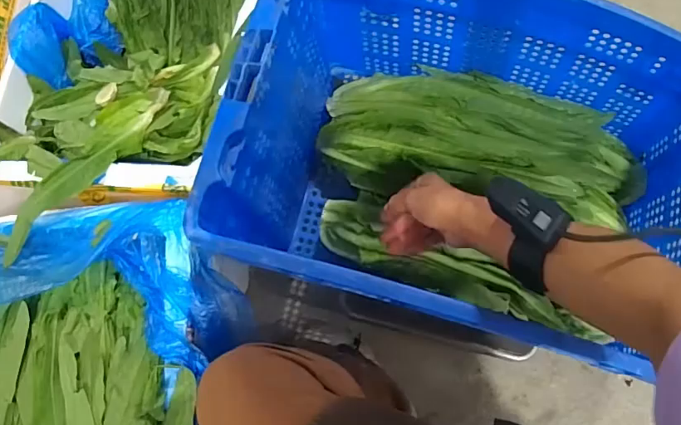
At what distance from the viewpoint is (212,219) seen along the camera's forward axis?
1.676 ft

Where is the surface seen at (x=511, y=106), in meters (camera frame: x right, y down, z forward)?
(0.249, -0.159, 0.704)

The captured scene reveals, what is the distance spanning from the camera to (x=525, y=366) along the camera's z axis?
81.9 cm

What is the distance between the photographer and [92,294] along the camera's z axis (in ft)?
1.98

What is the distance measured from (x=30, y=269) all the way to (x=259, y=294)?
40.4 cm

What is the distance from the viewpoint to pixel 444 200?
0.48m

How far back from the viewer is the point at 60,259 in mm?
587

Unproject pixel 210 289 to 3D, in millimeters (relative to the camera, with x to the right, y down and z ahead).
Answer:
(-152, 89, 582)

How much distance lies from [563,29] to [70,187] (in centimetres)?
66.9

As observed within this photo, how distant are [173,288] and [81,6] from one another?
1.980 ft

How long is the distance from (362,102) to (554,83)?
291 mm

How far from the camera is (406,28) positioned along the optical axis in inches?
26.86

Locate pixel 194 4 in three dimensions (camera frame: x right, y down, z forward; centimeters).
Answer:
(-21.8, -34.6, 75.9)

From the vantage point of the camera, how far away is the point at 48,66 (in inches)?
30.44

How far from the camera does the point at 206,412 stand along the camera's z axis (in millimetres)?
405

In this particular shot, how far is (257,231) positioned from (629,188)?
55.4 centimetres

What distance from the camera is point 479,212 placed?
448 mm
